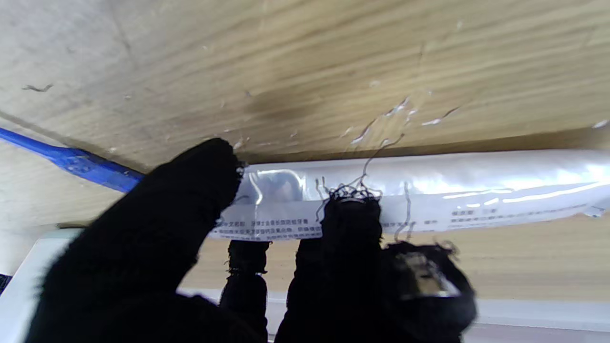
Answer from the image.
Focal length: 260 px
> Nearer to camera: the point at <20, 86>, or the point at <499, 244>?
the point at <20, 86>
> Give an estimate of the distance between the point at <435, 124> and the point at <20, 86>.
6.9in
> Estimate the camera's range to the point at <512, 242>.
7.5in
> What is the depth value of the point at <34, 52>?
3.7in
